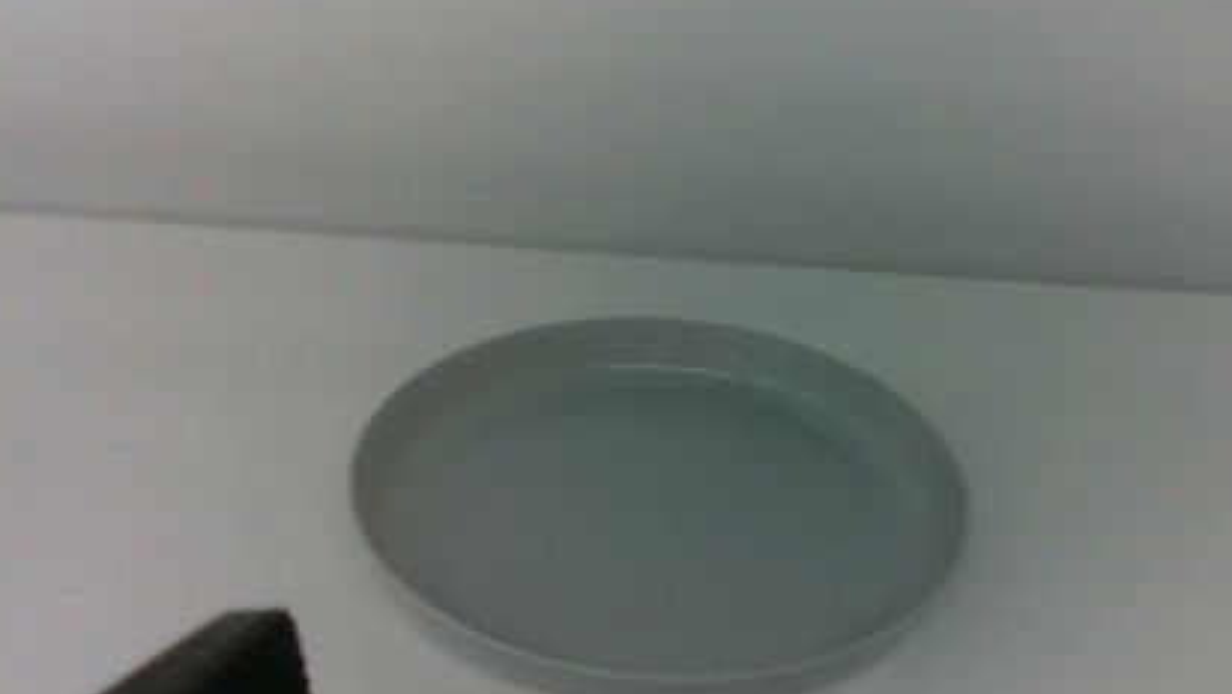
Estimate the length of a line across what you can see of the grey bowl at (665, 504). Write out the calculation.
Actual size: about 18.7 cm
Edge pixels: (357, 514), (964, 514)
Apparent size = 964 - 357 = 607 px
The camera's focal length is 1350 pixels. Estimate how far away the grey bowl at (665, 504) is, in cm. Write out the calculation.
Distance = focal length * actual size / apparent size = 1350 * 18.7 / 607 = 41.6 cm
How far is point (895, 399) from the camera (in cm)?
47.6
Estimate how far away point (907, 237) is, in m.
0.654
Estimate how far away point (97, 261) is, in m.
0.516
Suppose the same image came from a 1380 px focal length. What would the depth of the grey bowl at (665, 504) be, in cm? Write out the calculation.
Distance = focal length * actual size / apparent size = 1380 * 18.7 / 607 = 42.5 cm
